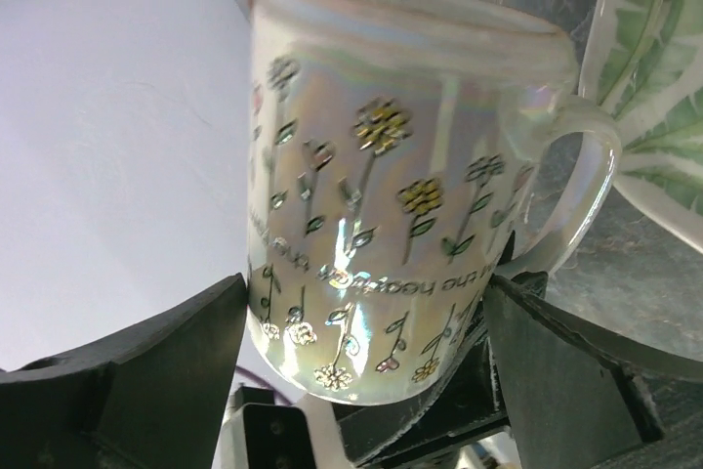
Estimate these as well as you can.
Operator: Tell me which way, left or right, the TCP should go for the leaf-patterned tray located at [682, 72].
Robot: Right
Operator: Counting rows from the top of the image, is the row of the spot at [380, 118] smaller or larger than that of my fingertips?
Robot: Smaller
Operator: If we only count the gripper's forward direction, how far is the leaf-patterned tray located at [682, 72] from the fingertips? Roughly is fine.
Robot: About 5 centimetres
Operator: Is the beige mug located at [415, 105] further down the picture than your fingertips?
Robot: No
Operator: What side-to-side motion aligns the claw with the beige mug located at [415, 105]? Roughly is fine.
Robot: 1 centimetre to the right
